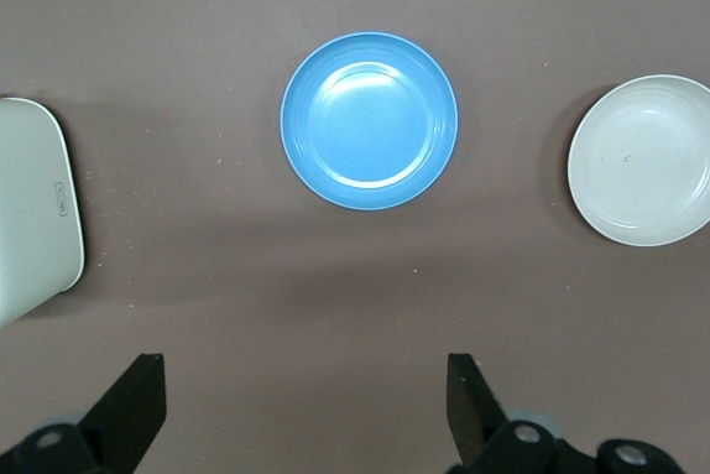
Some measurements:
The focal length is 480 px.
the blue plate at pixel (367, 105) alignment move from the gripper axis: right: 4 cm; up: 12 cm
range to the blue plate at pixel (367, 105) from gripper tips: 42 cm
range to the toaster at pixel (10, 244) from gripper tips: 41 cm
